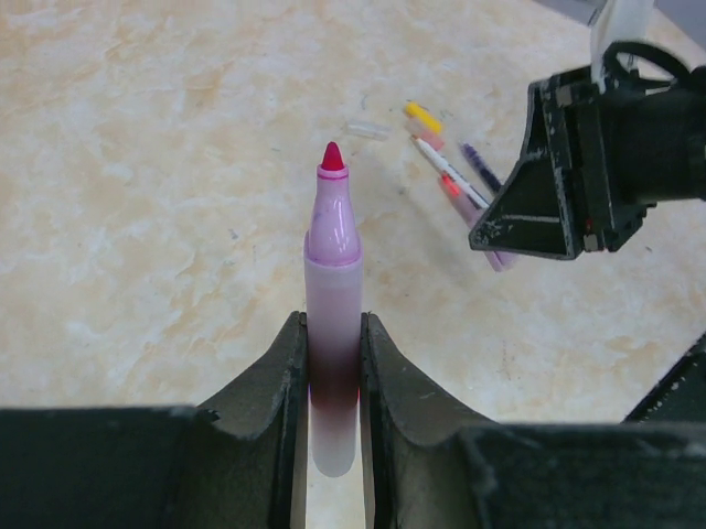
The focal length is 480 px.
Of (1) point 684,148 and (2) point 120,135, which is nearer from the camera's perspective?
(1) point 684,148

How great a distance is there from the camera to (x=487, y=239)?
0.321 m

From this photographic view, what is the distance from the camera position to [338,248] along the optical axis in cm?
10.7

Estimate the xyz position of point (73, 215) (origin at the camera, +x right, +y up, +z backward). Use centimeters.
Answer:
(-22.3, 3.9, -37.0)

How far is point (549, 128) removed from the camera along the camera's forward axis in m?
0.249

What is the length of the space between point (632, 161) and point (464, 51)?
1.076ft

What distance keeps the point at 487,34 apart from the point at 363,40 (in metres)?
0.144

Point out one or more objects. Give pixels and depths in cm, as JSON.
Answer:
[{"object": "yellow cap", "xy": [421, 114], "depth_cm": 45.9}, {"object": "lilac pen", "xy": [333, 277], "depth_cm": 10.9}]

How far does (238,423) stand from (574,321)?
40.8 centimetres

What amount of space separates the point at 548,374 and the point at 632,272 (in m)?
0.139

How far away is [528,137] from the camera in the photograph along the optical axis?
26.3cm

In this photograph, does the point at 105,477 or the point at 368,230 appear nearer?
the point at 105,477

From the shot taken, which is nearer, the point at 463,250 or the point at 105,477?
the point at 105,477

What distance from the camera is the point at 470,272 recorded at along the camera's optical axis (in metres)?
0.417

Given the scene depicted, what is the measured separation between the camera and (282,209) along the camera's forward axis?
0.406 m

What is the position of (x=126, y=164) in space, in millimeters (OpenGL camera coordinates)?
(-192, 84, -394)

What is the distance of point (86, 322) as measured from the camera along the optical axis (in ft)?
1.127

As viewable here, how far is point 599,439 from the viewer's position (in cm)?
3.4
